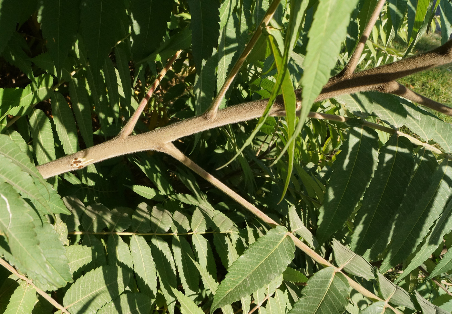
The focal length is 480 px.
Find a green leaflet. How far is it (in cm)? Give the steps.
Location: (383, 193)
Endpoints: (358, 254), (405, 138)
Apparent size = sqrt((405 - 358)^2 + (254 - 138)^2) = 125 px
Actual size ≈ 10.0 cm
Depth = focal length * actual size / apparent size = 480 * 10.0 / 125 = 38.4 cm
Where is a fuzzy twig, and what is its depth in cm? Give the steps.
Location: (146, 98)
Endpoints: (121, 137), (179, 50)
Apparent size = sqrt((179 - 121)^2 + (137 - 50)^2) = 105 px
Actual size ≈ 8.5 cm
Depth = focal length * actual size / apparent size = 480 * 8.5 / 105 = 38.9 cm
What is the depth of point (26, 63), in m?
0.436
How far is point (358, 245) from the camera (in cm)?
38.3
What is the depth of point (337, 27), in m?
0.210
